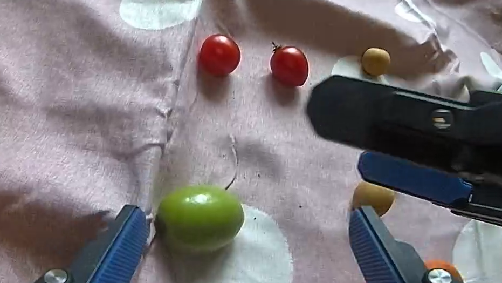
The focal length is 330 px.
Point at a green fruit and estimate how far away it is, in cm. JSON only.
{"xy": [199, 218], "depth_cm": 13.9}
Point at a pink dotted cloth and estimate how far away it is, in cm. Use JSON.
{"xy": [36, 73], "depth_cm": 17.8}
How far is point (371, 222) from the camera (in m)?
0.107
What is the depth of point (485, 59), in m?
0.431
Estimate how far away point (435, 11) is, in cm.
43.5
